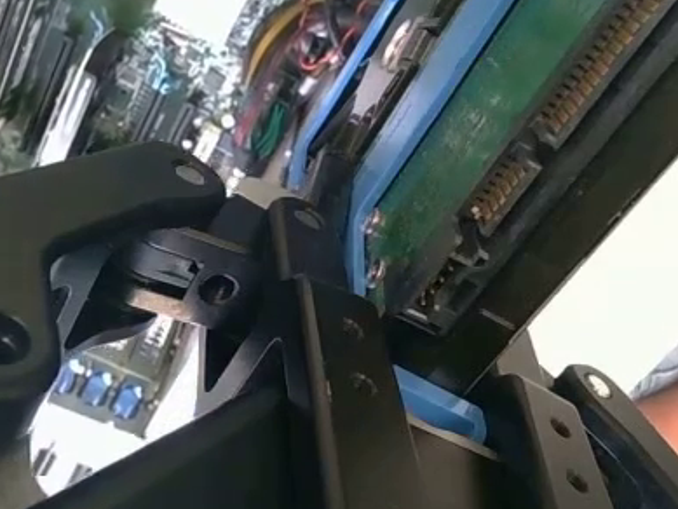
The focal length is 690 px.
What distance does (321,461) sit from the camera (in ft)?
0.237

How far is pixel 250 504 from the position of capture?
7.2 centimetres

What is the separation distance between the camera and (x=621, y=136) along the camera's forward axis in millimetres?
88

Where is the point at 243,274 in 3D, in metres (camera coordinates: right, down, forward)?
(-0.015, 0.003, 0.111)

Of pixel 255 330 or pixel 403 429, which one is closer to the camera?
pixel 403 429

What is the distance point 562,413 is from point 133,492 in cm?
6.4

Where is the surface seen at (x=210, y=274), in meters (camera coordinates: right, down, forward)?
(-0.020, 0.003, 0.110)

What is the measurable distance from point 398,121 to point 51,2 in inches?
14.75

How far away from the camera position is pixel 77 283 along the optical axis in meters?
0.099

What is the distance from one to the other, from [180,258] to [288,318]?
0.084 feet

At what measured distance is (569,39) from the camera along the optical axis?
91 millimetres

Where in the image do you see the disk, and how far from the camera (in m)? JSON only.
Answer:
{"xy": [541, 89], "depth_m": 0.092}

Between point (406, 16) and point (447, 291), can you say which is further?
point (406, 16)

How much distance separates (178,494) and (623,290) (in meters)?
0.550

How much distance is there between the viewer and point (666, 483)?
0.102 m

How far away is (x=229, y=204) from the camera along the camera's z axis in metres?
0.119

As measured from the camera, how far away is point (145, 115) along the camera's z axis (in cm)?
46.3

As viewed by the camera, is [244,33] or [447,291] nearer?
[447,291]
